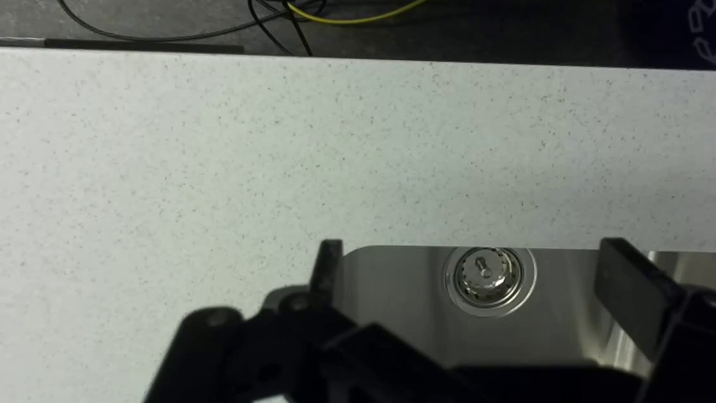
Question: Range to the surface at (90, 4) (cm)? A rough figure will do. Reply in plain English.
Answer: Looking through the camera, the surface at (90, 4) is about 128 cm away.

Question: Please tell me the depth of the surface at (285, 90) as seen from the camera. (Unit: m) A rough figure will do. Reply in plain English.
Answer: From the lens, the surface at (285, 90) is about 0.36 m away.

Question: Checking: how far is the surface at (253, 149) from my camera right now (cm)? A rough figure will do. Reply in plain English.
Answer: The depth of the surface at (253, 149) is 38 cm.

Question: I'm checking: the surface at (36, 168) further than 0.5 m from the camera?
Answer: No

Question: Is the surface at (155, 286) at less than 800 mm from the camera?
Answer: Yes

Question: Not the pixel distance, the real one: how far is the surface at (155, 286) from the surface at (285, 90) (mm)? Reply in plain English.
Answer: A string stretched from the surface at (155, 286) to the surface at (285, 90) would measure 207 mm.

